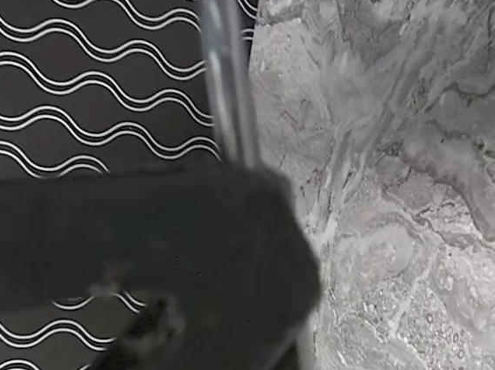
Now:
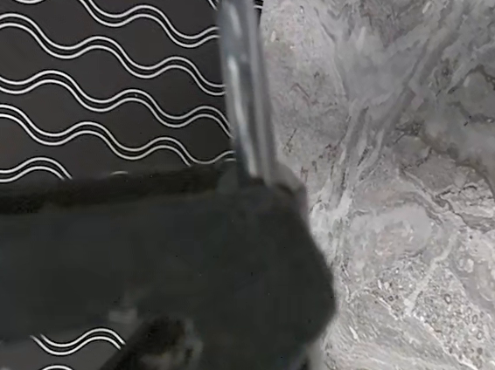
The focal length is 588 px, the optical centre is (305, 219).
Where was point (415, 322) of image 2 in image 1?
[399, 343]
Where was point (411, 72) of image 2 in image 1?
[390, 93]
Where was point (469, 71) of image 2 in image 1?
[444, 88]
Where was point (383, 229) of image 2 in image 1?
[367, 251]
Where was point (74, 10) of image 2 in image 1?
[69, 47]
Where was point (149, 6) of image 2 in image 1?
[143, 41]
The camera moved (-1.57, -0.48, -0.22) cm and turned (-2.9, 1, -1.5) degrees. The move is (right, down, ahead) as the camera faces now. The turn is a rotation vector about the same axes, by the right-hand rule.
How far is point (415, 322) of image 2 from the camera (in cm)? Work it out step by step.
In image 1: (399, 343)
Lens distortion: small, but non-square pixels can throw off triangulation
Depth ≈ 30.7 cm
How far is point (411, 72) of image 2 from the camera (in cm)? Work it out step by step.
In image 1: (390, 93)
Lens distortion: small, but non-square pixels can throw off triangulation
Depth ≈ 33.8 cm
